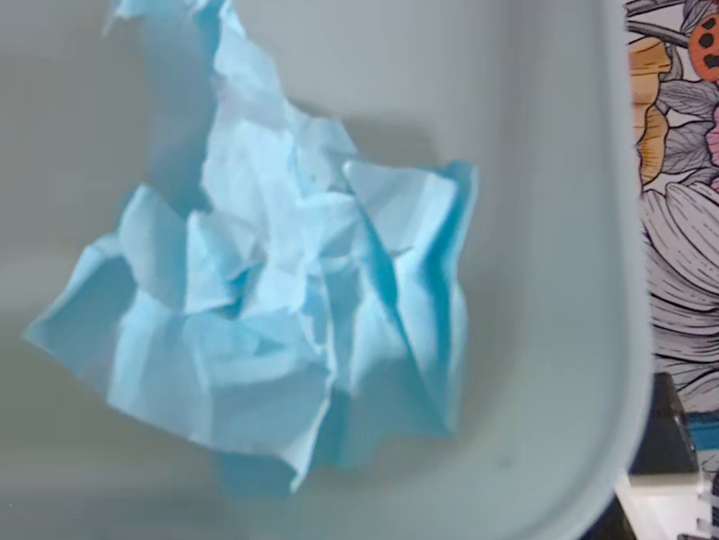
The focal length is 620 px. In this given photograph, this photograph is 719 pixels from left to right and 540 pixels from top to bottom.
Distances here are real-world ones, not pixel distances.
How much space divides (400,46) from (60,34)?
0.055 metres

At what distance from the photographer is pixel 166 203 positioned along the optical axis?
8.9cm

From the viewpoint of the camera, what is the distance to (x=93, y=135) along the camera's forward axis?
0.088 metres

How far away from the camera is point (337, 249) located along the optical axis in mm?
98

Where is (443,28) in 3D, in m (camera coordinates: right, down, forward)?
(0.012, -0.037, 0.106)

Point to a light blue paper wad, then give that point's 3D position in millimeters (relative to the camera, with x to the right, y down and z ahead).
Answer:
(263, 293), at (-15, 3, 93)

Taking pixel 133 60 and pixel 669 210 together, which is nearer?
pixel 133 60

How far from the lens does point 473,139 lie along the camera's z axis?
0.106m

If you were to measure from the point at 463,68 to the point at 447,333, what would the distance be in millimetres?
39

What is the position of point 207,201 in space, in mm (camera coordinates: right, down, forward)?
(-23, -10, 91)

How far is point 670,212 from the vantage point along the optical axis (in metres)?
0.730

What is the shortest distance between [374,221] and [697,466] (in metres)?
0.270

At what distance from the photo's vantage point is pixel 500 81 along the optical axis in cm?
10.7

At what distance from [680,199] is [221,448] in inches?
27.94

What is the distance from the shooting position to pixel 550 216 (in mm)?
102

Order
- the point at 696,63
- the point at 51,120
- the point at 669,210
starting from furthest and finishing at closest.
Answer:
the point at 669,210 > the point at 696,63 > the point at 51,120

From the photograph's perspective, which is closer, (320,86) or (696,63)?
(320,86)

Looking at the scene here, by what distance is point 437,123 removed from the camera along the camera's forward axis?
106mm
